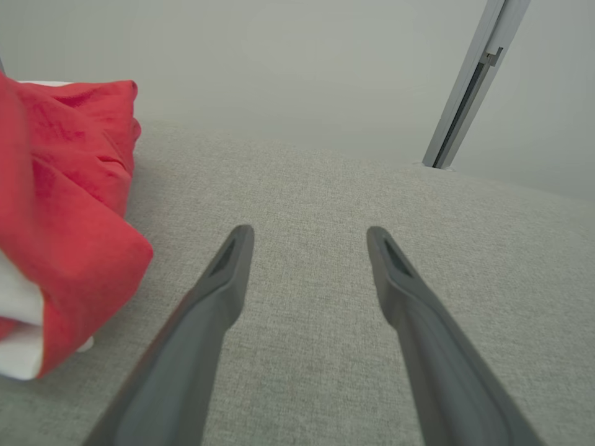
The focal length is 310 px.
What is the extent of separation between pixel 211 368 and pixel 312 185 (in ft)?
0.824

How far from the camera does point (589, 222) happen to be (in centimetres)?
31.3

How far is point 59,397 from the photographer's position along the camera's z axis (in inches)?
5.86

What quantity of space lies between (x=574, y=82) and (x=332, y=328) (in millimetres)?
742

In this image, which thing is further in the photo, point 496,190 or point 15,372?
point 496,190

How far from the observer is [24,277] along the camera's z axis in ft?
0.369

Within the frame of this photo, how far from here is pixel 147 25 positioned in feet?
1.964

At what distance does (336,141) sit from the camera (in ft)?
2.276

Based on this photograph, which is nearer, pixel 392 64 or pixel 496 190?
pixel 496 190

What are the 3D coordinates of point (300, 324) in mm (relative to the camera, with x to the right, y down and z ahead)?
(2, 61, 185)

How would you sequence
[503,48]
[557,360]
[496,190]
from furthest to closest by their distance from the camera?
1. [503,48]
2. [496,190]
3. [557,360]

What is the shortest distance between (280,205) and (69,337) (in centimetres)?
17.9

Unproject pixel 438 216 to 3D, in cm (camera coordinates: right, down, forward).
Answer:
(13.7, -0.6, 28.7)

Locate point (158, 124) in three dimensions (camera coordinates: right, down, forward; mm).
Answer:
(-178, -127, 400)

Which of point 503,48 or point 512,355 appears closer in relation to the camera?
point 512,355

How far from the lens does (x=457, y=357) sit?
59mm

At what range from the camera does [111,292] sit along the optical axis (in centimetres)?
13.7

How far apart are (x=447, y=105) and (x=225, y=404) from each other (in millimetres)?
672

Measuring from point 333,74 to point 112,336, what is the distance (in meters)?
0.595

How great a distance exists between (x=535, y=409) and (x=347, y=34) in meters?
0.616

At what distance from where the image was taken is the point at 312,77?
61.7 cm

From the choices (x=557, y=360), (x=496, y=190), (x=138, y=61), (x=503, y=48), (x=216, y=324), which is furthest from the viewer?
(x=138, y=61)

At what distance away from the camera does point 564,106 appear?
22.98 inches
